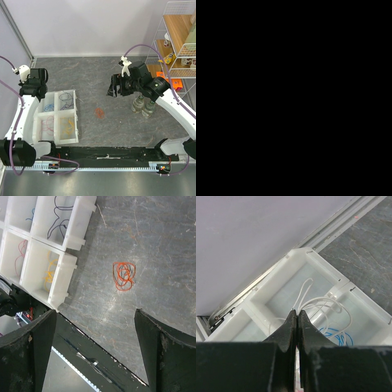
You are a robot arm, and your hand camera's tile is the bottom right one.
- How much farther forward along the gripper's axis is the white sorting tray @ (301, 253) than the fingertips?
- 200 mm
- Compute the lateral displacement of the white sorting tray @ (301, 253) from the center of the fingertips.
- right: 6 mm
